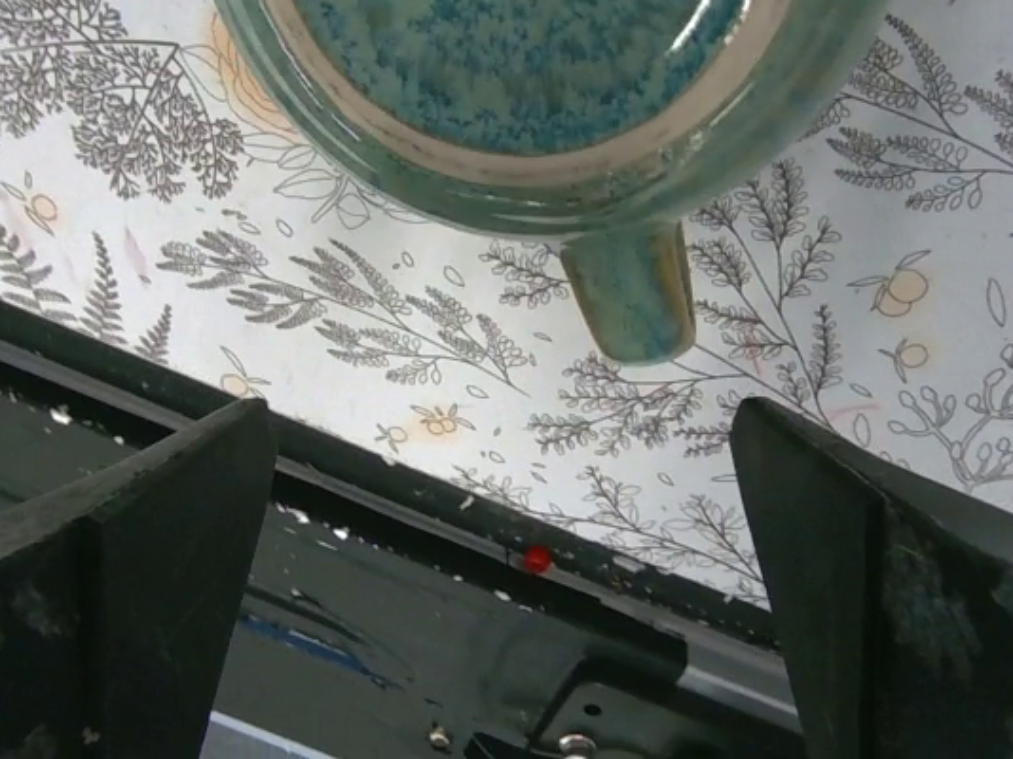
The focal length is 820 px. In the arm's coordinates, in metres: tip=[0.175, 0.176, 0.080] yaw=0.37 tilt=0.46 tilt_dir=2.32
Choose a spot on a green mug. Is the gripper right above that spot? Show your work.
Green mug: at (551, 29)
Where the gripper would land: (555, 261)
Gap right in the picture ≈ 0.009 m
Gap up in the picture ≈ 0.068 m
Picture right, in the arm's axes = (cos(yaw), sin(yaw)) = (cos(0.37), sin(0.37)) = (0.932, 0.362)
Picture up, in the arm's axes = (-sin(yaw), cos(yaw)) = (-0.362, 0.932)
Move = gap right × picture right + gap up × picture up = 0.009 × (0.932, 0.362) + 0.068 × (-0.362, 0.932) = (-0.016, 0.067) m
New position = tip + move = (0.175, 0.176) + (-0.016, 0.067) = (0.159, 0.243) m
Length of the move = √((-0.016)² + 0.067²) = 0.069 m
Lined up (within 0.02 m)? 0.069 ≥ 0.02, so no
